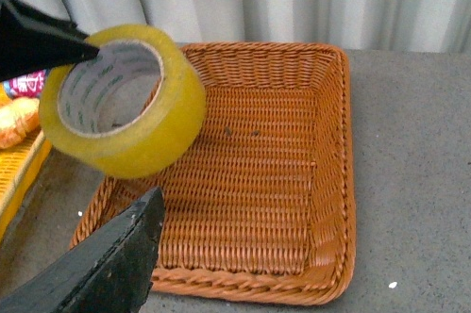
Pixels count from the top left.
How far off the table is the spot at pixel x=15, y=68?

Its height is 22.9 cm.

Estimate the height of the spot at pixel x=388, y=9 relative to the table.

It's 6.2 cm up.

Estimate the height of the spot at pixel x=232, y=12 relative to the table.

Its height is 6.7 cm.

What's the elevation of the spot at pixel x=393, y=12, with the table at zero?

It's 5.6 cm up.

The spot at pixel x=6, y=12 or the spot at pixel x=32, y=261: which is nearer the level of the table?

It's the spot at pixel x=32, y=261.

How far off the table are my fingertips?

I'd estimate 27.4 cm.

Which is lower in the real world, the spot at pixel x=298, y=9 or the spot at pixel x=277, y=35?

The spot at pixel x=277, y=35 is lower.

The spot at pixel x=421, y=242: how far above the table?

It's 0.0 cm up.

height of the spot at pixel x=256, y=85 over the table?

Its height is 1.9 cm.

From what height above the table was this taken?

The camera is at 35.8 cm.

